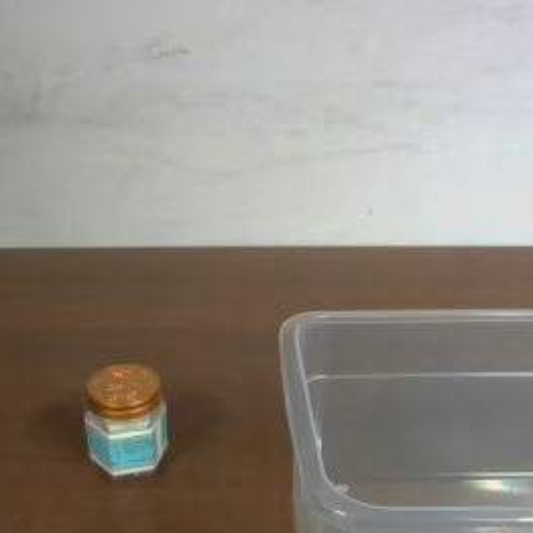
- At a 3 centimetres opening, is the gold-lidded Tiger Balm jar narrow enough for the gripper fingers? Return a boolean.
- False
- Must the gold-lidded Tiger Balm jar go left or right to be in the horizontal centre of the picture?
- Right
